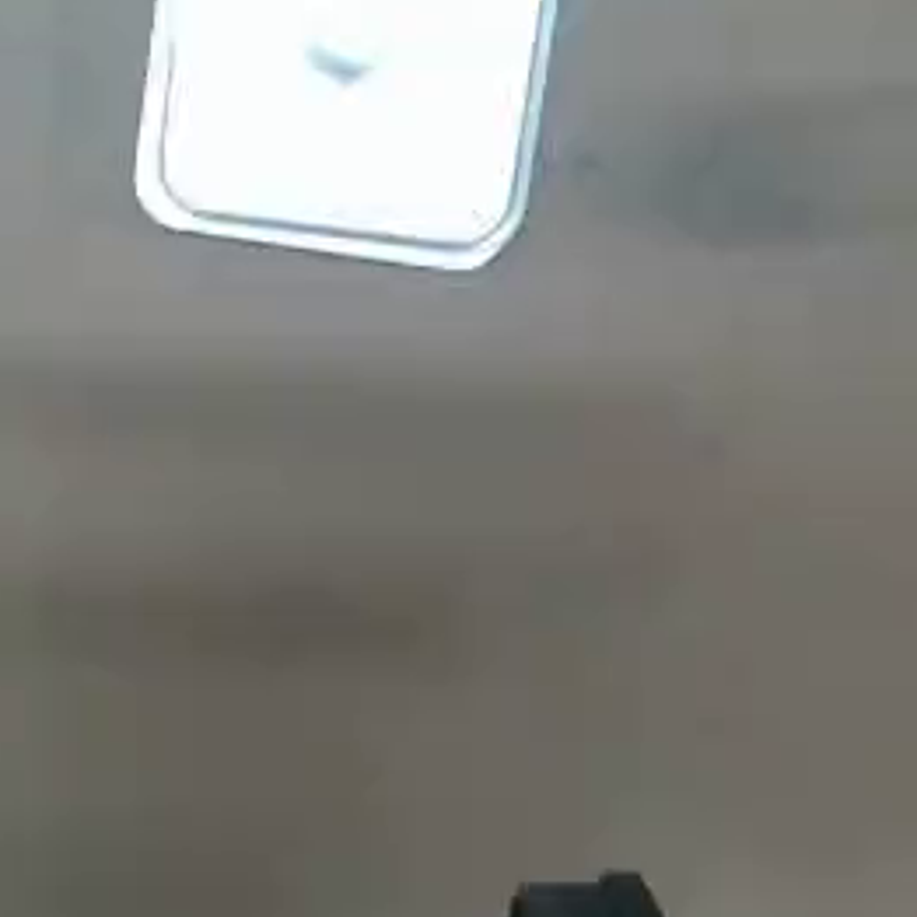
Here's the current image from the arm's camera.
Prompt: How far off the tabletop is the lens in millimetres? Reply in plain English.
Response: The lens's height over the tabletop is 557 mm.

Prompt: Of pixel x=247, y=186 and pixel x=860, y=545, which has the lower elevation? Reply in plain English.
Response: The one that's lower is pixel x=860, y=545.

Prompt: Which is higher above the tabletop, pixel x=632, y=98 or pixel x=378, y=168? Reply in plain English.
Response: Of pixel x=632, y=98 and pixel x=378, y=168, pixel x=378, y=168 is higher.

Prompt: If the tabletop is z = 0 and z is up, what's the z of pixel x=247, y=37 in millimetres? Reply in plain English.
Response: Pixel x=247, y=37 is 28 mm above the tabletop.

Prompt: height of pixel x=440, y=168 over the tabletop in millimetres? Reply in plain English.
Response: Relative to the tabletop, the height of pixel x=440, y=168 is 32 mm.

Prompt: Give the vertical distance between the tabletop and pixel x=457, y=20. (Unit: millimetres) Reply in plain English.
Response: Relative to the tabletop, the height of pixel x=457, y=20 is 31 mm.

